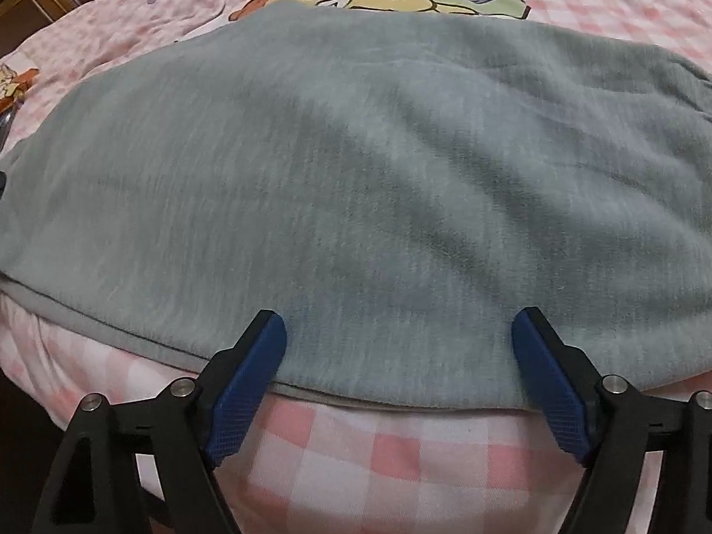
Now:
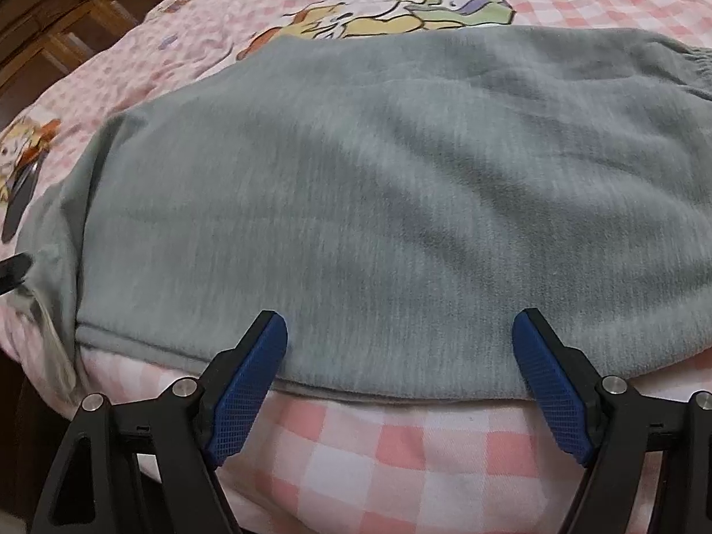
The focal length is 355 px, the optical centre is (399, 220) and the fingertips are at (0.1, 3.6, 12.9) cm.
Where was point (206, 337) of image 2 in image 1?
[184, 328]
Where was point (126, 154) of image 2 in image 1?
[101, 113]
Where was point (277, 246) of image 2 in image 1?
[267, 233]
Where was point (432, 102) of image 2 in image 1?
[447, 90]
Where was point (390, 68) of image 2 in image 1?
[401, 47]
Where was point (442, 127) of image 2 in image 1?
[457, 119]
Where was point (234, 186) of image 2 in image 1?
[219, 160]
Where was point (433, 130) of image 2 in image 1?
[447, 121]
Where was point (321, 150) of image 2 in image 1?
[323, 130]
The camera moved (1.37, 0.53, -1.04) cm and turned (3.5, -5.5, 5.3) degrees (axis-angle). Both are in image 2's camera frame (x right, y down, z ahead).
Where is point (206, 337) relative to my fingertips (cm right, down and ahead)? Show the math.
In image 1: (184, 328)
Lens distortion: too large to triangulate
Depth by eye ≈ 12.6 cm
Right of the camera ≈ -8.1 cm
Down from the camera ≈ 4.9 cm
Offset = (right, down, depth) - fingertips = (-8.1, 4.9, 12.6) - (0.1, 3.6, 12.9) = (-8.2, 1.3, -0.3) cm
Between the fingers? no
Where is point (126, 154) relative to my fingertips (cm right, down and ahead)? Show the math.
In image 1: (101, 113)
Lens distortion: too large to triangulate
Depth by eye ≈ 19.8 cm
Right of the camera ≈ -19.9 cm
Down from the camera ≈ -4.8 cm
Offset = (right, down, depth) - fingertips = (-19.9, -4.8, 19.8) - (0.1, 3.6, 12.9) = (-20.0, -8.4, 6.9) cm
Between the fingers? no
